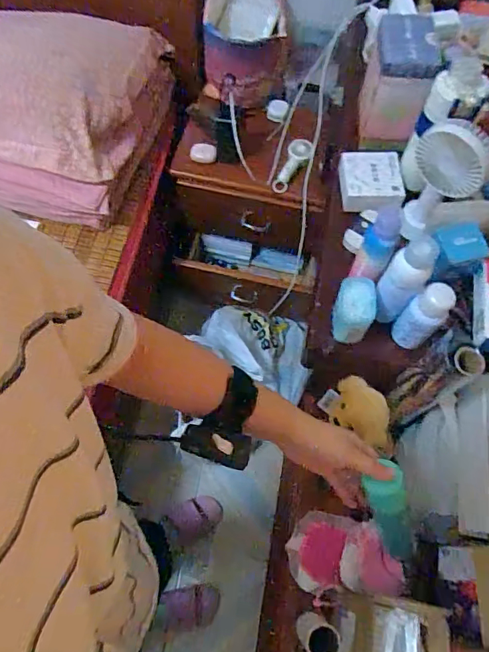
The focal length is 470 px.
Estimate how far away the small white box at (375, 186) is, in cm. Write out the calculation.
Edge pixels: (339, 184), (403, 184)
True size ≈ 10.8 cm
Size in pixels = 403 - 339 = 64 px
Distance = focal length × true size / size in pixels = 470 × 10.8 / 64 = 79.3 cm
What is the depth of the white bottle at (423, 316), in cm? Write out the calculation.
Edge pixels: (395, 343), (451, 287)
True size ≈ 10.7 cm
Size in pixels = √((451 - 395)² + (343 - 287)²) = 79 px
Distance = focal length × true size / size in pixels = 470 × 10.7 / 79 = 63.7 cm
